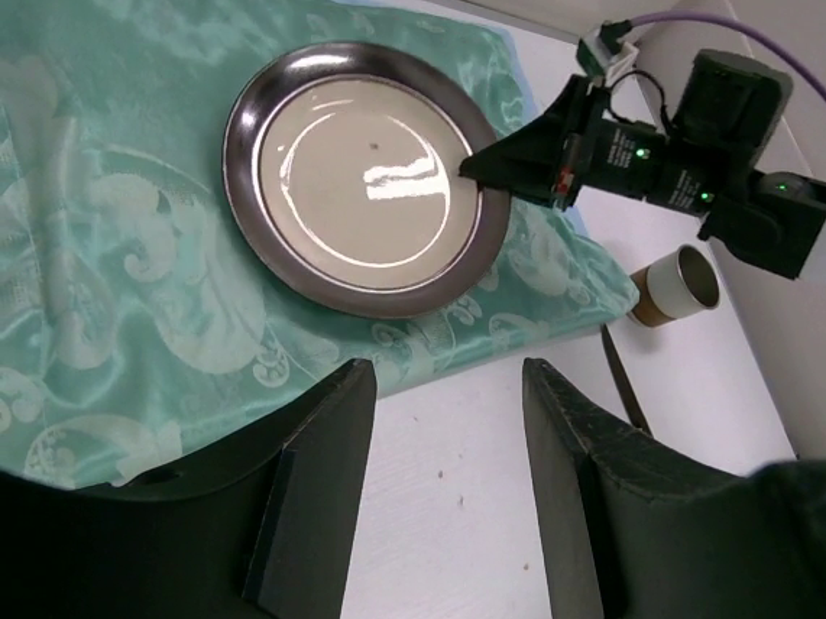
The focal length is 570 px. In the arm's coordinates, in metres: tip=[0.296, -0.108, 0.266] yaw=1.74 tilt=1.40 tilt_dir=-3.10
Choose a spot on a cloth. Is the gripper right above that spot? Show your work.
Cloth: at (101, 240)
Where the gripper would land: (215, 493)
Gap right in the image ~ -0.094 m
Gap up in the image ~ 0.137 m
Image right, in the arm's axes = (cos(yaw), sin(yaw)) = (cos(1.74), sin(1.74)) = (-0.168, 0.986)
Image up, in the arm's axes = (-sin(yaw), cos(yaw)) = (-0.986, -0.168)
Move = gap right * image right + gap up * image up = -0.094 * (-0.168, 0.986) + 0.137 * (-0.986, -0.168) = (-0.119, -0.116) m
Goal = tip + move = (0.296, -0.108) + (-0.119, -0.116) = (0.177, -0.224) m
Length of the move = sqrt((-0.119)**2 + (-0.116)**2) = 0.166 m
Lined up (within 0.02 m)? 0.166 >= 0.02, so no
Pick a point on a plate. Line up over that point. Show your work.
Plate: at (360, 175)
Where the gripper would land: (215, 493)
Gap right in the image ~ 0.057 m
Gap up in the image ~ 0.241 m
Image right, in the arm's axes = (cos(yaw), sin(yaw)) = (cos(1.74), sin(1.74)) = (-0.168, 0.986)
Image up, in the arm's axes = (-sin(yaw), cos(yaw)) = (-0.986, -0.168)
Move = gap right * image right + gap up * image up = 0.057 * (-0.168, 0.986) + 0.241 * (-0.986, -0.168) = (-0.247, 0.016) m
Goal = tip + move = (0.296, -0.108) + (-0.247, 0.016) = (0.049, -0.092) m
Length of the move = sqrt((-0.247)**2 + 0.016**2) = 0.248 m
Lined up before moving (within 0.02 m)? 0.248 >= 0.02, so no
